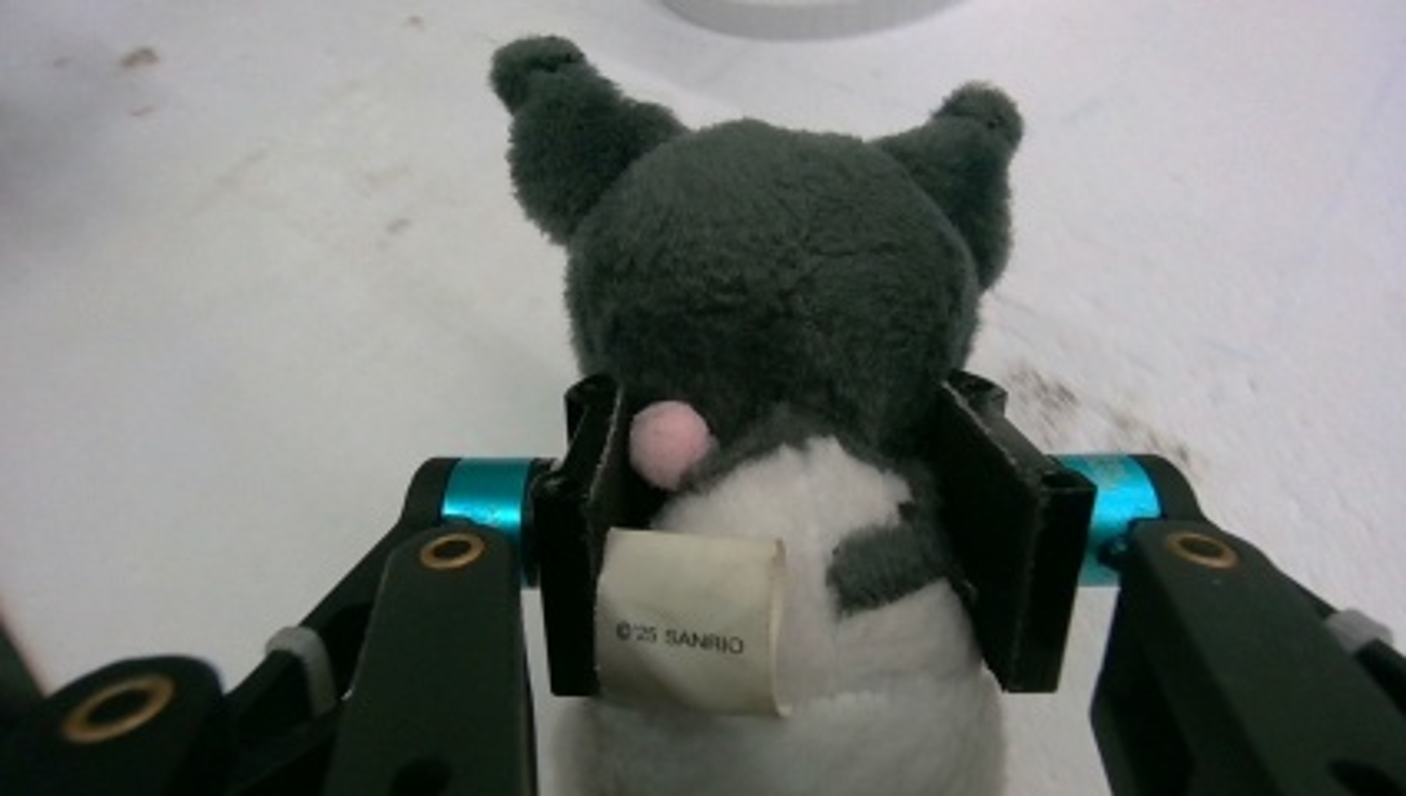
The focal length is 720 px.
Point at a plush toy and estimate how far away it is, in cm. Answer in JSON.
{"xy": [787, 257], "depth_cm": 7.6}
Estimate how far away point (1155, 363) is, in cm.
18.9
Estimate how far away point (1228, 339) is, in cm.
18.9
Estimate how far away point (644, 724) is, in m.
0.07
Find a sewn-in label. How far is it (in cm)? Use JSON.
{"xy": [691, 588], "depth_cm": 6.7}
